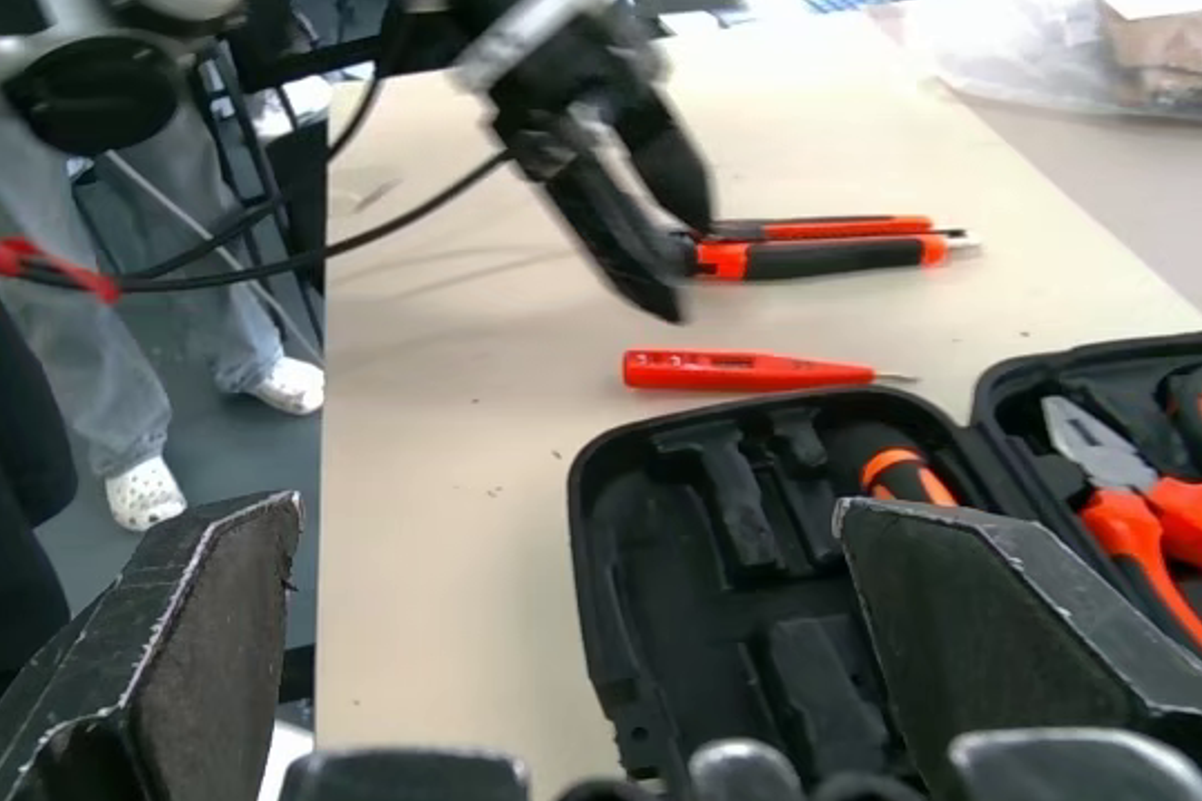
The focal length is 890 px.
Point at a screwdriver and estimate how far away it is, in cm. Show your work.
Pixel: (650, 367)
Edge pixels: (622, 368), (912, 377)
Size in the image = √((912 − 622)² + (377 − 368)²) = 290 px
Real size ≈ 11.8 cm
Depth = focal length × real size / size in the image = 890 × 11.8 / 290 = 36.2 cm
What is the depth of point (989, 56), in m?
0.54
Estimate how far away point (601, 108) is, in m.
0.30
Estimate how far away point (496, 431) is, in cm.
36.9
